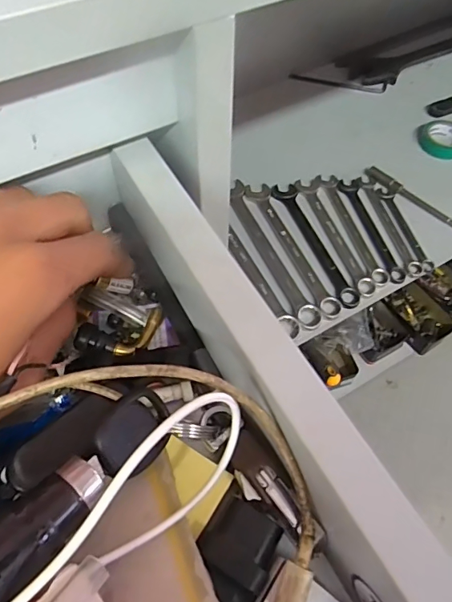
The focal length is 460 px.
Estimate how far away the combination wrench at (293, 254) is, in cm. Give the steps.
Edges: (249, 187), (334, 317)
True size across the view ≈ 18.5 cm
Size in the image = sqrt((334 - 249)^2 + (317 - 187)^2) = 155 px
Distance = focal length * true size / size in the image = 460 * 18.5 / 155 = 54.9 cm
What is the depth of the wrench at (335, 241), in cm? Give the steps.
Edges: (309, 182), (368, 295)
True size across the view ≈ 15.4 cm
Size in the image = sqrt((368 - 309)^2 + (295 - 182)^2) = 127 px
Distance = focal length * true size / size in the image = 460 * 15.4 / 127 = 55.8 cm
